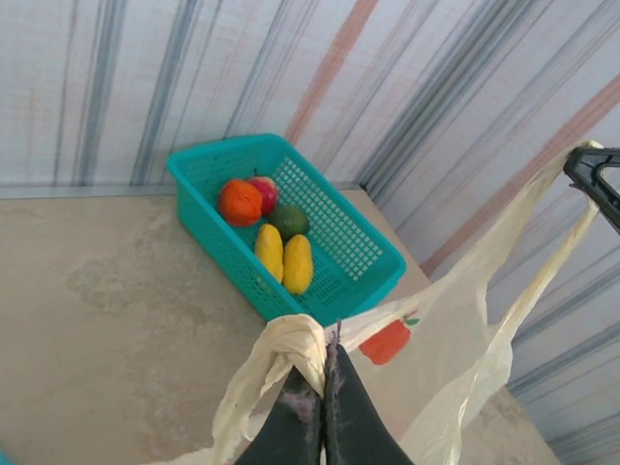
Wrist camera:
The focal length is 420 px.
further back: the spot at pixel (488, 450) or the handle at (294, 341):
spot at pixel (488, 450)
distance camera to the spot at pixel (270, 443) (centimetres):
6.3
distance from the spot at pixel (15, 322) to the handle at (294, 341) (centimetres):
49.1
the spot at pixel (563, 396)/the spot at pixel (15, 322) farther from lens:
spot at pixel (563, 396)
depth of the spot at pixel (110, 283) (centimetres):
54.2
deeper of the spot at pixel (45, 448) and the spot at pixel (99, 3):
spot at pixel (99, 3)
